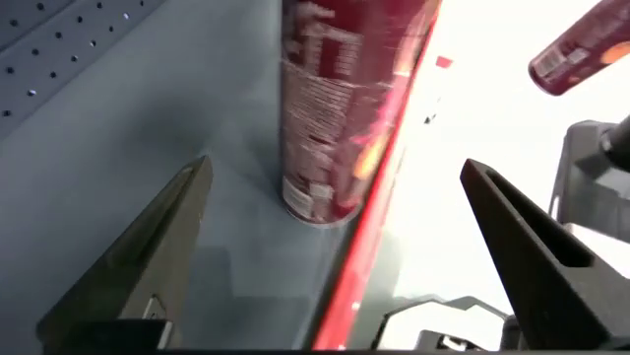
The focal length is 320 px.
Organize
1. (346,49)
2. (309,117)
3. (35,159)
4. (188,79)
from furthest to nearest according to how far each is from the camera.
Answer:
(188,79)
(35,159)
(309,117)
(346,49)

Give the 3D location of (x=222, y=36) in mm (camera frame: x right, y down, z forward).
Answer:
(-102, -164, 356)

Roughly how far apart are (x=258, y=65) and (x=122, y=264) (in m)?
0.296

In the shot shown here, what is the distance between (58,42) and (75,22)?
0.026m

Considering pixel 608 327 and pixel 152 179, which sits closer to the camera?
pixel 608 327

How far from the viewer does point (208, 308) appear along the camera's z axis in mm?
215

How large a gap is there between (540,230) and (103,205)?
275 mm

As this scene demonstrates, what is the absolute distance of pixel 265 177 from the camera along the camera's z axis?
10.57 inches

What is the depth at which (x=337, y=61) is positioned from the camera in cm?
12.8

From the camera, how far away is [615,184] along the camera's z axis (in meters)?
0.450

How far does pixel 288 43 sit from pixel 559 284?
4.81 inches

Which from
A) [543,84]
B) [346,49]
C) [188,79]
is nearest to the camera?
[346,49]

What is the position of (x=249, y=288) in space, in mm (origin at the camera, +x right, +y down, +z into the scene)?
(-45, 71, 222)

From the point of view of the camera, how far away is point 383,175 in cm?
28.0

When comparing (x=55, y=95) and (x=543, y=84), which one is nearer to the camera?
(x=55, y=95)

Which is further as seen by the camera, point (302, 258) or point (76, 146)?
point (76, 146)

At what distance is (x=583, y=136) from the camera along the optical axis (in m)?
0.500

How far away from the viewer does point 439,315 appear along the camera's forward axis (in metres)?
0.932

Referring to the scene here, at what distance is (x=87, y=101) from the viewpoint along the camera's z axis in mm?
297

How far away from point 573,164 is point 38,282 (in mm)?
634

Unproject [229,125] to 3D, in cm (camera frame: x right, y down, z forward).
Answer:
(-7.7, -5.3, 29.3)

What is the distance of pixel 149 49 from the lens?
33.8cm
